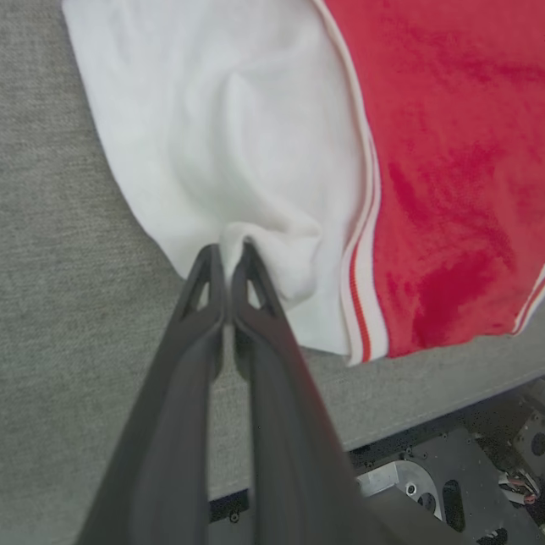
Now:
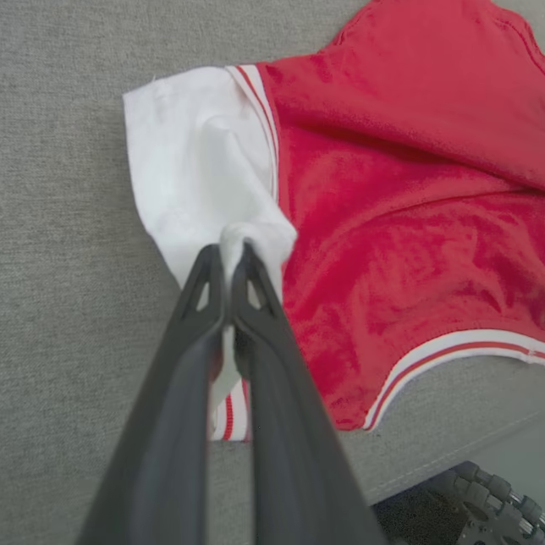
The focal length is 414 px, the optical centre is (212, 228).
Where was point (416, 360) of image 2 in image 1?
out of view
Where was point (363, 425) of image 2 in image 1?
[512, 328]
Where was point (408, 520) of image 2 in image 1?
[468, 410]
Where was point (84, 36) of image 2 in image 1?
out of view
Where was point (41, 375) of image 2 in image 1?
[151, 260]
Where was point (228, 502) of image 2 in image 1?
[350, 399]
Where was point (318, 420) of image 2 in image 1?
on the gripper
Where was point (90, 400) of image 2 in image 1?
hidden
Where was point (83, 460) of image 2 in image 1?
hidden
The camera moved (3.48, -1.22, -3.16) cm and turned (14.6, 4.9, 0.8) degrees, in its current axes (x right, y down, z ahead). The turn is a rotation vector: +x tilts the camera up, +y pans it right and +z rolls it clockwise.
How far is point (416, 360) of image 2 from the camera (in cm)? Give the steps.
Match in image 1: out of view, so can't triangulate
Depth: about 21.9 cm
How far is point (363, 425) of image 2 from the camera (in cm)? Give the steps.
Match in image 1: (512, 328)
Lens distortion: too large to triangulate
Depth: about 18.4 cm
